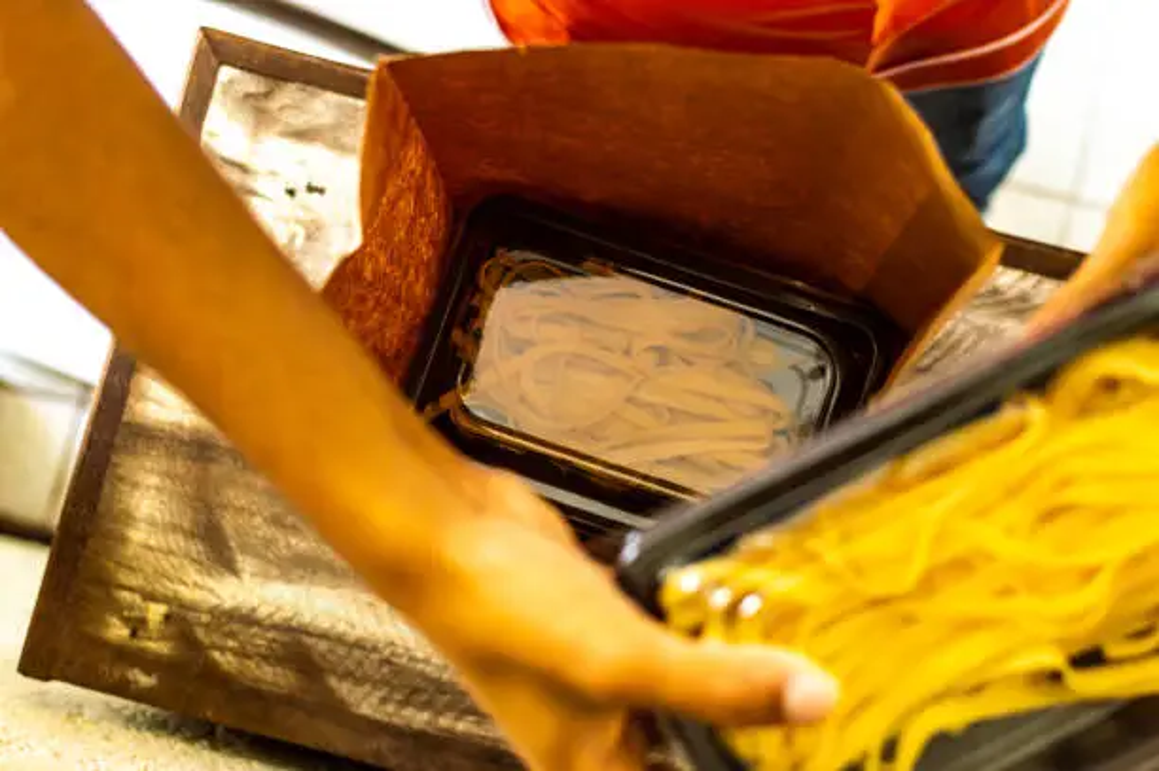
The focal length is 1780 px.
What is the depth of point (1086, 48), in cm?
105.1
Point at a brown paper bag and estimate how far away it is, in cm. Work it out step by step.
Position in the image: (661, 177)
Endpoints: (366, 160), (962, 194)
Apparent size = √((962 − 366)² + (194 − 160)²) = 597 px
Actual size ≈ 25.8 cm
Distance from the camera = focal length × actual size / apparent size = 1780 × 25.8 / 597 = 76.9 cm
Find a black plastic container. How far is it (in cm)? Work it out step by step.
Position in the image: (665, 279)
Endpoints: (427, 343), (900, 351)
Apparent size = √((900 − 427)² + (351 − 343)²) = 473 px
Actual size ≈ 22.3 cm
Distance from the camera = focal length × actual size / apparent size = 1780 × 22.3 / 473 = 83.9 cm
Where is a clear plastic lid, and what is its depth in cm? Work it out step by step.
Position in the image: (637, 372)
Endpoints: (459, 334), (822, 413)
Apparent size = √((822 − 459)² + (413 − 334)²) = 371 px
Actual size ≈ 17.4 cm
Distance from the camera = focal length × actual size / apparent size = 1780 × 17.4 / 371 = 83.5 cm
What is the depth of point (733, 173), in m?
0.787
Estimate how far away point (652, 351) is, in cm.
83.4
